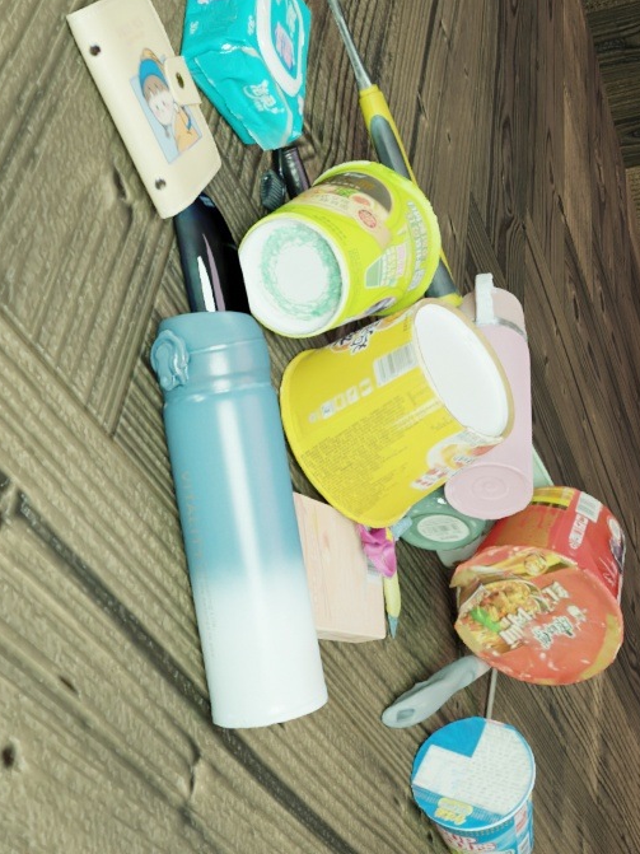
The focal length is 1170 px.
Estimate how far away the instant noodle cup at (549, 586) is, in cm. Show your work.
Opposite edges: (538, 488), (538, 684)
True size across the view ≈ 15.8 cm
Apparent size = 684 − 488 = 196 px
Distance from the camera = focal length × true size / apparent size = 1170 × 15.8 / 196 = 94.3 cm
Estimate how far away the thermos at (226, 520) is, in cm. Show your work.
Opposite edges: (202, 312), (273, 724)
True size across the view ≈ 22.6 cm
Apparent size = √((273 − 202)² + (724 − 312)²) = 418 px
Distance from the camera = focal length × true size / apparent size = 1170 × 22.6 / 418 = 63.3 cm
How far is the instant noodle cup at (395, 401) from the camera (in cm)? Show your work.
Opposite edges: (303, 473), (484, 336)
True size across the view ≈ 15.5 cm
Apparent size = √((484 − 303)² + (473 − 336)²) = 227 px
Distance from the camera = focal length × true size / apparent size = 1170 × 15.5 / 227 = 79.9 cm
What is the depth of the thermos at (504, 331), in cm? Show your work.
Opposite edges: (490, 275), (470, 517)
True size across the view ≈ 18.9 cm
Apparent size = √((490 − 470)² + (517 − 275)²) = 243 px
Distance from the camera = focal length × true size / apparent size = 1170 × 18.9 / 243 = 91.0 cm
